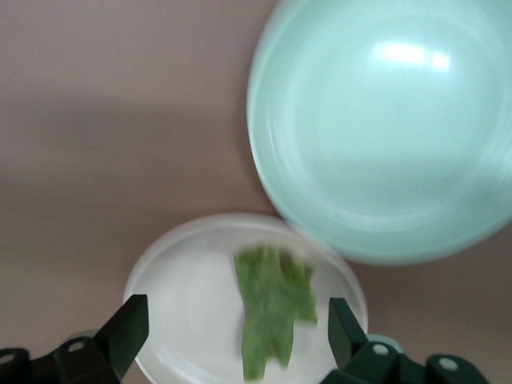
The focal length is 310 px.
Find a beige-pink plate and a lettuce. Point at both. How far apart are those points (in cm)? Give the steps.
Beige-pink plate: at (185, 321), depth ~ 27.5 cm
Lettuce: at (274, 307), depth ~ 25.8 cm
Offset across the image ~ 8.0 cm
Depth offset = 27.5 - 25.8 = 1.7 cm
Total distance = sqrt(offset across the image**2 + depth offset**2) = sqrt(8.0**2 + 1.7**2) = 8.2 cm
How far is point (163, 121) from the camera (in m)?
0.222
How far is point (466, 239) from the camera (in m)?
0.217
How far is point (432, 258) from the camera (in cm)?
24.4
